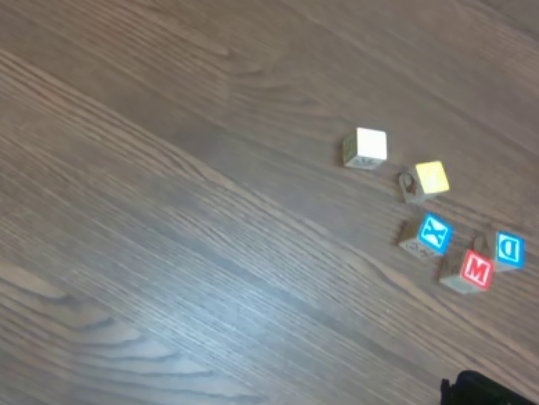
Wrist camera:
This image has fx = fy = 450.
[request] Find the distance between the bird block at (x=365, y=146) and the camera.
[reply] Maybe 0.420 m.
[request] For a two-finger grasp, how wide is the bird block at (x=365, y=146)?
[reply] Looks like 0.039 m.
